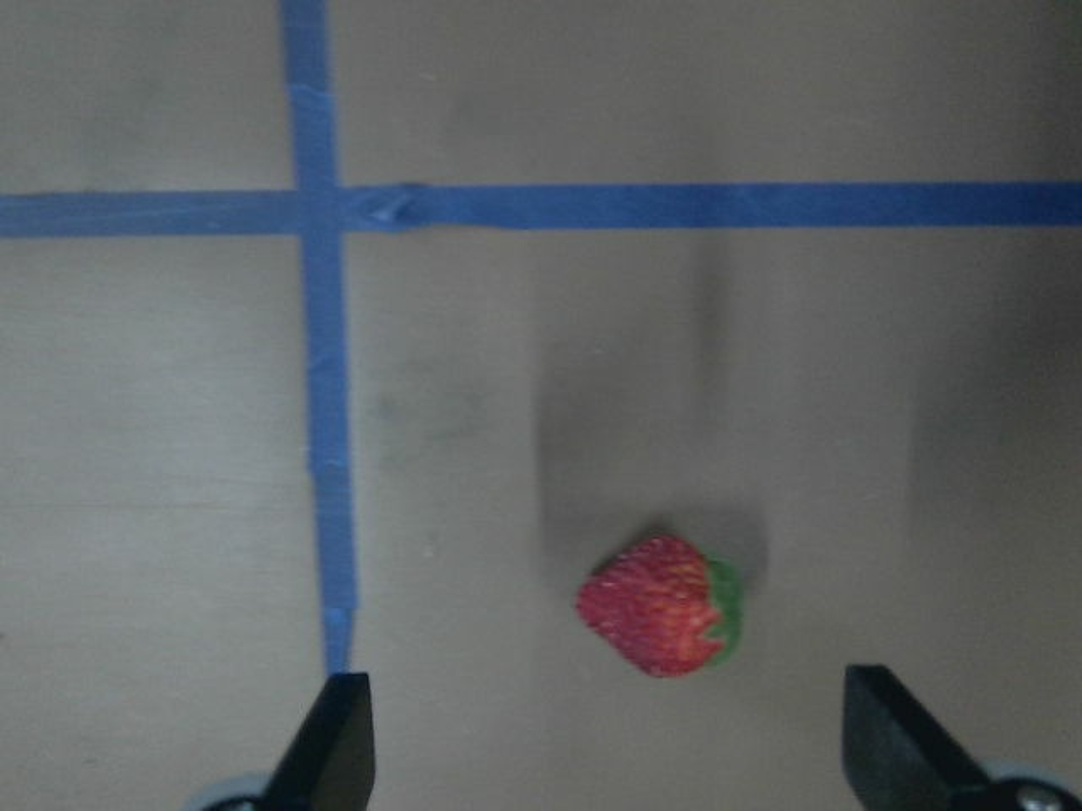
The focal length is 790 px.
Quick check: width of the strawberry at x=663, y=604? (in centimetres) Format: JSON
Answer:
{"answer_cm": 3.3}
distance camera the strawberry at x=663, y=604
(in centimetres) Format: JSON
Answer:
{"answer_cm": 17.7}
